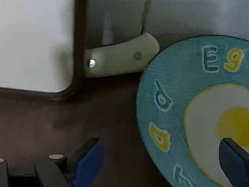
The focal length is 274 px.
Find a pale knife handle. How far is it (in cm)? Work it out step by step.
Location: (118, 58)
Opposite edges: (118, 44), (126, 74)
Size in the image = √((126 - 118)² + (74 - 44)²) = 31 px
Physical size ≈ 2.7 cm
Distance from the camera = focal length · physical size / size in the image = 274 · 2.7 / 31 = 23.9 cm
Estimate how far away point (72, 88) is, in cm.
21.9
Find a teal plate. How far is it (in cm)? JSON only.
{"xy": [174, 105], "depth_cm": 23.2}
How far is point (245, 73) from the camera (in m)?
0.279
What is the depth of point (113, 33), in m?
0.269
